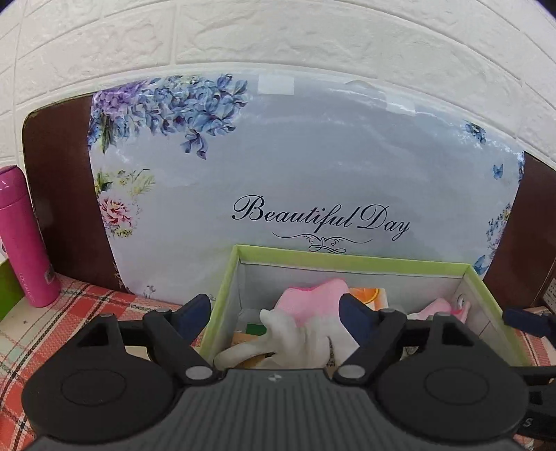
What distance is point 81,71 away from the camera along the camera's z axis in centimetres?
18.6

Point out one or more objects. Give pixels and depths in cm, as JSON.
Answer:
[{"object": "plastic-wrapped floral panel", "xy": [306, 167], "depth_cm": 21.4}, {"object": "white brick-patterned wall", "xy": [348, 42], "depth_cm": 17.7}]

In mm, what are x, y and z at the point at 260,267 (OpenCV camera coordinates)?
(-15, 33, 262)

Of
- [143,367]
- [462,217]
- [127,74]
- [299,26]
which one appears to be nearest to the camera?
[143,367]

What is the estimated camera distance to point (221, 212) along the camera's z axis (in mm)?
238

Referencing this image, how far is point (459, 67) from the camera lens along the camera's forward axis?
170mm

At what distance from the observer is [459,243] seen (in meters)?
0.24

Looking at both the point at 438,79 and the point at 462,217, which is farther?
the point at 462,217

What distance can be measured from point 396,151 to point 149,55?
253 millimetres

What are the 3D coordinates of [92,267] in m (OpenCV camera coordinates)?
(-0.250, 0.045, 0.289)

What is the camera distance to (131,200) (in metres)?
0.23

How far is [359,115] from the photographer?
0.622 feet

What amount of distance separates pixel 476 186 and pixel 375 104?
143 millimetres

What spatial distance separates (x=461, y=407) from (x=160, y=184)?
25.7 cm

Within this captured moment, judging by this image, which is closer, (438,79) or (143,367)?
(143,367)

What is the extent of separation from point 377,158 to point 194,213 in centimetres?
17.5

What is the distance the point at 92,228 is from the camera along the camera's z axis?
0.26m

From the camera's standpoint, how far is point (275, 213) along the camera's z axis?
23.7cm
